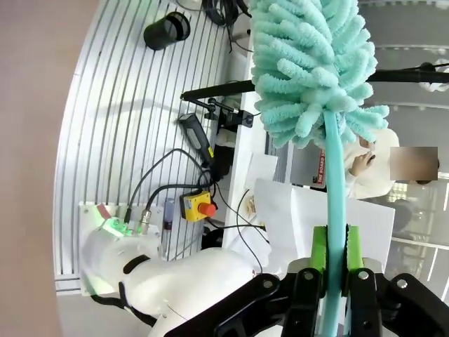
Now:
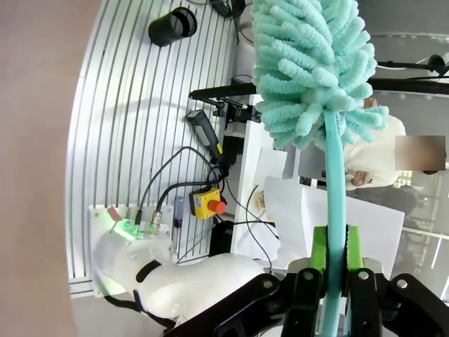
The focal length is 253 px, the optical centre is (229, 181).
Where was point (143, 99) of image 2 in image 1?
[136, 100]
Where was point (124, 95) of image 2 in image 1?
[118, 95]
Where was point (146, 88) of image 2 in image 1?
[139, 89]
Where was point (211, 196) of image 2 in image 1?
[201, 199]
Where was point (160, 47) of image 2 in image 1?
[154, 50]
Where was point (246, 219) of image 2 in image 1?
[237, 223]
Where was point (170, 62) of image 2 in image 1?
[163, 65]
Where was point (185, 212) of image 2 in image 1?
[175, 214]
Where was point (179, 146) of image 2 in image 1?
[170, 148]
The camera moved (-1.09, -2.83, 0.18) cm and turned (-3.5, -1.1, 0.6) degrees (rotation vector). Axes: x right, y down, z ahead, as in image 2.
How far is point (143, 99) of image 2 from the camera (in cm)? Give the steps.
Match in image 1: (136, 100)
Lens distortion: too large to triangulate
Estimated depth ≈ 45.3 cm
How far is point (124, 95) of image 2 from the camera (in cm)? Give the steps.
Match in image 1: (118, 95)
Lens distortion: too large to triangulate
Estimated depth ≈ 42.3 cm
